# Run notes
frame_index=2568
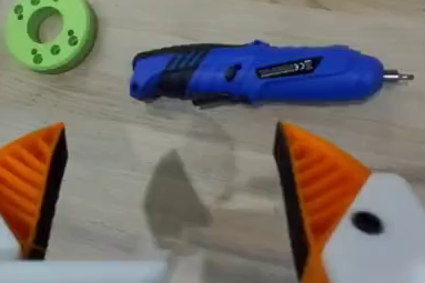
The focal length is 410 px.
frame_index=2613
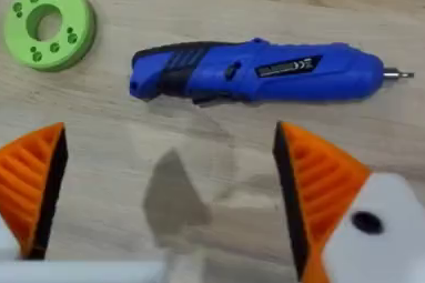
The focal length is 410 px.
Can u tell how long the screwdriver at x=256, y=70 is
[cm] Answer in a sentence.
I'd say 19.8cm.
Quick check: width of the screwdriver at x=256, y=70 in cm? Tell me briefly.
Around 4.6cm, I'd say.
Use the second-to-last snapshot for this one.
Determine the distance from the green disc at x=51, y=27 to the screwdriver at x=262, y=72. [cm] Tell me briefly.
Looks like 21.7cm.
